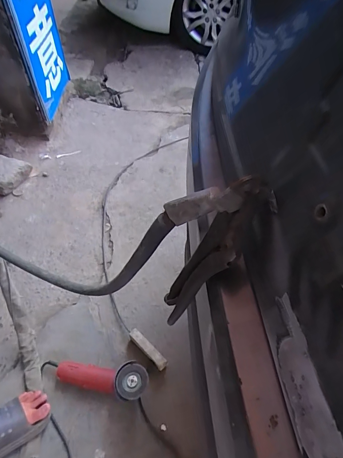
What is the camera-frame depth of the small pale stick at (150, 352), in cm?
102.2
